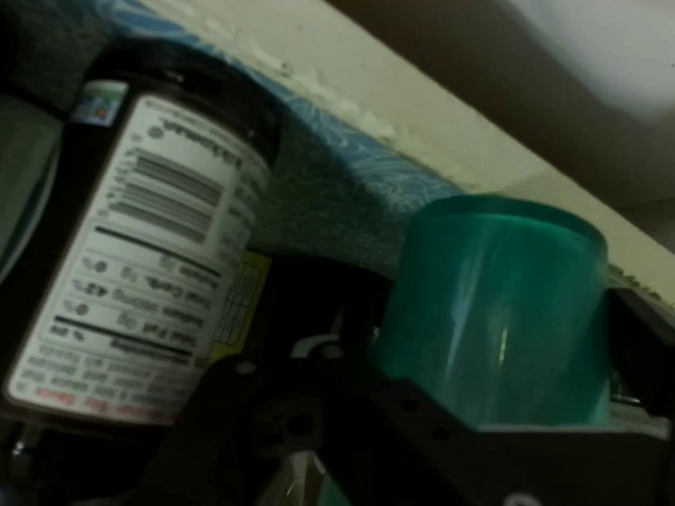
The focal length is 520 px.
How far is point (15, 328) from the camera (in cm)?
9.1
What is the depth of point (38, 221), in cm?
9.8
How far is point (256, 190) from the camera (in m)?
0.121
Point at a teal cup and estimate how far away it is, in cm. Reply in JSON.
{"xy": [499, 301], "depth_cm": 13.9}
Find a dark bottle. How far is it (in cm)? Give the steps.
Position in the image: (140, 239)
Opposite edges: (49, 428), (218, 61)
Apparent size = sqrt((218 - 49)**2 + (428 - 61)**2) = 404 px
True size ~ 7.7 cm
Distance from the camera = focal length * true size / apparent size = 520 * 7.7 / 404 = 9.9 cm
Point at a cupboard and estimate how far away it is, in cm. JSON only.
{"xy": [422, 98], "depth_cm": 13.3}
